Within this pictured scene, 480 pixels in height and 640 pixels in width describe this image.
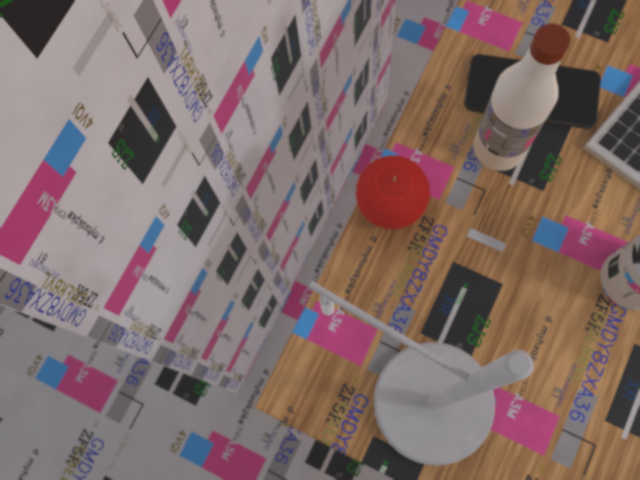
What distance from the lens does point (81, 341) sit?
1605 millimetres

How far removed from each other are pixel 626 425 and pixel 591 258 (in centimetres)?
17.9

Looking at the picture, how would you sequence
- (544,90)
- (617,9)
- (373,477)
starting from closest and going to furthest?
(544,90), (617,9), (373,477)

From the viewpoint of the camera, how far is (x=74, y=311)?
0.633 metres

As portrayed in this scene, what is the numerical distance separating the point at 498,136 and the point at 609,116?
16.9 cm

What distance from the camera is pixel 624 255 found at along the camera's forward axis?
0.705 m

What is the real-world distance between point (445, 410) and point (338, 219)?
0.950 meters

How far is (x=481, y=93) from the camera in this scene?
83.4cm

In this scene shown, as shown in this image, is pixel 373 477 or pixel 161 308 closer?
pixel 161 308

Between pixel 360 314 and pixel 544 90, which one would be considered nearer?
pixel 360 314

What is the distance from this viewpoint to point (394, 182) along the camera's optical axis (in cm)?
73.9

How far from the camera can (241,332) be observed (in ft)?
4.335

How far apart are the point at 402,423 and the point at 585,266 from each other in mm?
266

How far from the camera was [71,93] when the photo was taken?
48.5 centimetres

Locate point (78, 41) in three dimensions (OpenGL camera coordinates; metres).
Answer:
(-0.159, 0.131, -0.467)

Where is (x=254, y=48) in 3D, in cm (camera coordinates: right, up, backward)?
(-7.1, 20.6, -76.5)

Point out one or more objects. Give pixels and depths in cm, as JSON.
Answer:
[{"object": "bottle", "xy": [521, 101], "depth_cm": 66.8}]

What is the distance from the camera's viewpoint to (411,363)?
748mm
